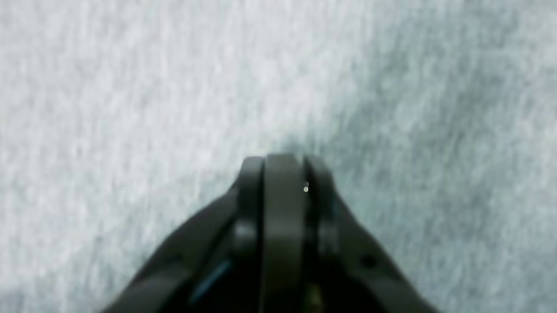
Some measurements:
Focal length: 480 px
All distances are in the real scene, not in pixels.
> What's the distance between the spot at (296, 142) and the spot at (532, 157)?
3.1 in
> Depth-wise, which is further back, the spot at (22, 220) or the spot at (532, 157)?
The spot at (532, 157)
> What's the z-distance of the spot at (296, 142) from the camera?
5.6 in
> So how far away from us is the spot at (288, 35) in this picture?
5.7 in
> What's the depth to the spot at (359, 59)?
5.8 in
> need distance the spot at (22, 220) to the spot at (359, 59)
4.2 in
